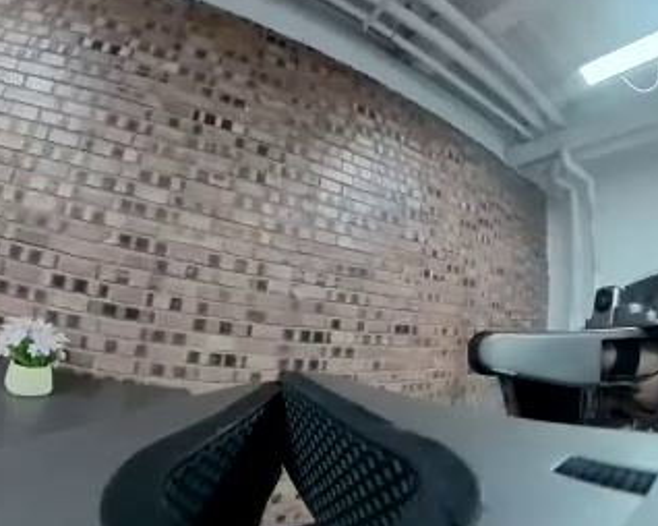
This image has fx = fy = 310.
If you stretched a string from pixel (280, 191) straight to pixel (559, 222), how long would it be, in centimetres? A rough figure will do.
about 284 centimeters
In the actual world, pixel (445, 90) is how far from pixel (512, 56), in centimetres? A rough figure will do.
about 56 centimeters
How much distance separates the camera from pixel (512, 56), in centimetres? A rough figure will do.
about 179 centimeters
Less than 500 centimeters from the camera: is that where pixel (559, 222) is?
yes
